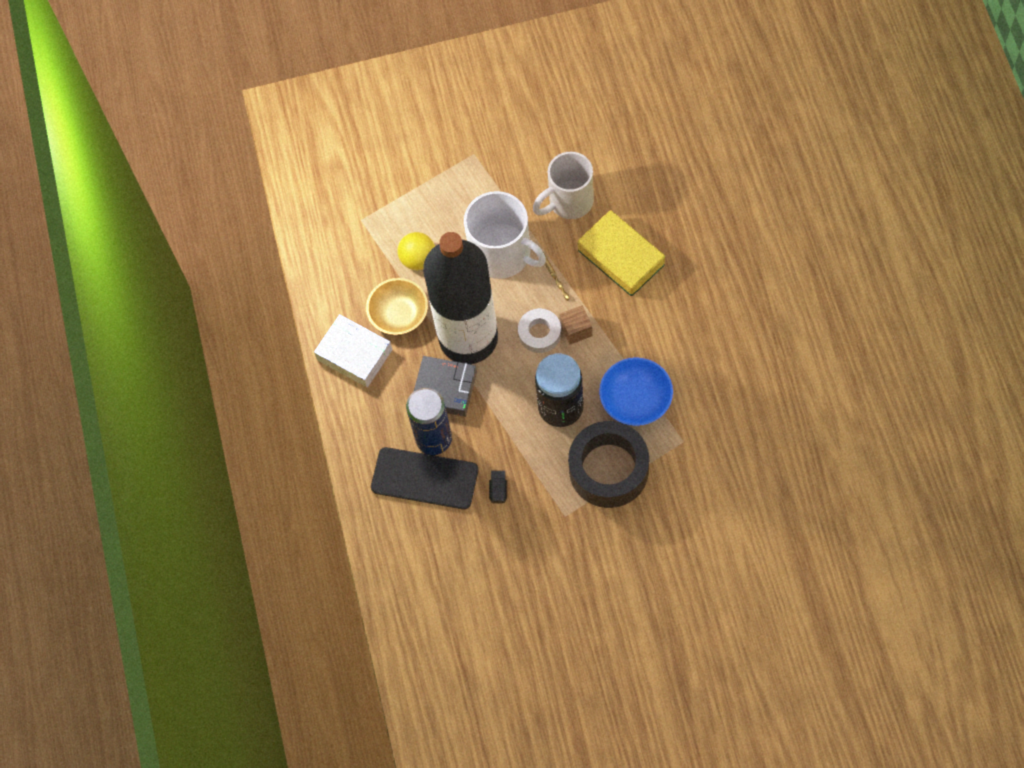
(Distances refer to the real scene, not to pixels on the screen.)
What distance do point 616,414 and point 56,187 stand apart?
850 millimetres

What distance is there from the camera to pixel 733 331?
2.741 meters

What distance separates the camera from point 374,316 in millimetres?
2765

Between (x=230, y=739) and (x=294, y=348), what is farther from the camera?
(x=294, y=348)

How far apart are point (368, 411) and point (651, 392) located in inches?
16.14

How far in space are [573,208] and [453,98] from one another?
28.5 centimetres

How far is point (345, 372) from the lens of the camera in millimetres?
2732

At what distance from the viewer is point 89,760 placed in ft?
10.443

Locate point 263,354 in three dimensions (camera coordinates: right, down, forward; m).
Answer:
(-0.456, -0.054, 3.451)

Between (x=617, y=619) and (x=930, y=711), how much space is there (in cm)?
43.6

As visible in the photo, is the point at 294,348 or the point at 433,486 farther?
the point at 294,348

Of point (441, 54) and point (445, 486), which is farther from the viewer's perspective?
point (441, 54)

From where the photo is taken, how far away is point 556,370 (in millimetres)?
2593

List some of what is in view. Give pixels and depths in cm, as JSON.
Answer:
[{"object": "mug", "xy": [568, 187], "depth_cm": 284.1}]

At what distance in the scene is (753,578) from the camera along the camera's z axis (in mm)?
2599

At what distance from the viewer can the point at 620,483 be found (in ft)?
8.567

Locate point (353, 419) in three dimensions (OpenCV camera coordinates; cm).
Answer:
(-22.9, 5.1, 272.1)

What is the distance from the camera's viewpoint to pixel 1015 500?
2622 mm
